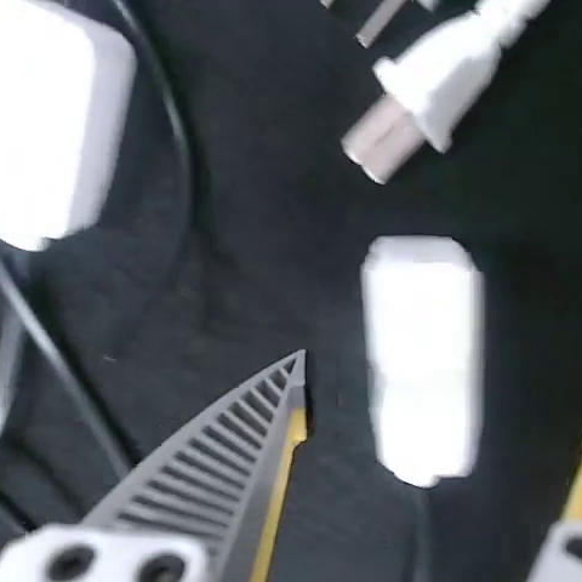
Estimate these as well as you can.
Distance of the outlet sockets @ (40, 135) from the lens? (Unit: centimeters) about 13.7 cm
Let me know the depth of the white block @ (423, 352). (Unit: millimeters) about 143 mm
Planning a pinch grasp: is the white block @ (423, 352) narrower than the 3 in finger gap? yes
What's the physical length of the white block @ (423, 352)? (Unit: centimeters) about 7.1 cm
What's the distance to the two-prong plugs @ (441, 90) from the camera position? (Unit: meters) about 0.136 m
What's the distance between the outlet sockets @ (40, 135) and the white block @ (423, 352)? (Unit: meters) about 0.111 m
